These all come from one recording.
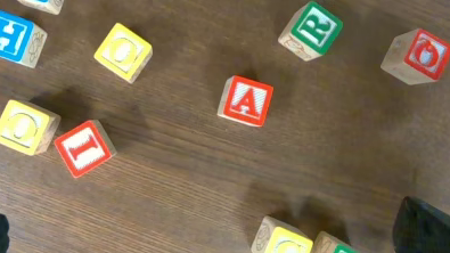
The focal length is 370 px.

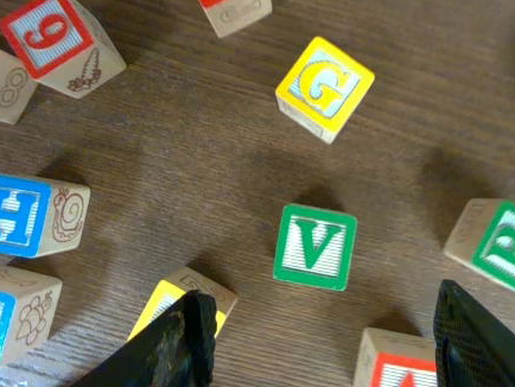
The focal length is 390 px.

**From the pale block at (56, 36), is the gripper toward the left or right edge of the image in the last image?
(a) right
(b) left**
a

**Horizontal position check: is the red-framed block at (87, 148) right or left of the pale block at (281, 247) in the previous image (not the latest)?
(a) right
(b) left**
b

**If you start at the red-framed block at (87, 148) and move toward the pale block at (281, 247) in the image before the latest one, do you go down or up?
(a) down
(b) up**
a

